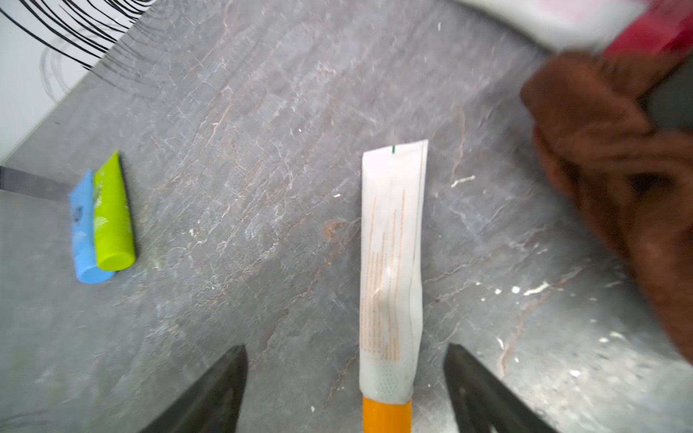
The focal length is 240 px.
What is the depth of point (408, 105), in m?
0.191
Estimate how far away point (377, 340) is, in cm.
14.0
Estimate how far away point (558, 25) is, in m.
0.144
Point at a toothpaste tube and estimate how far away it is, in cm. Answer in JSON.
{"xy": [392, 263], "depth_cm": 14.6}
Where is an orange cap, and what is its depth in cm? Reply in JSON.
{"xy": [386, 413], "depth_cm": 13.1}
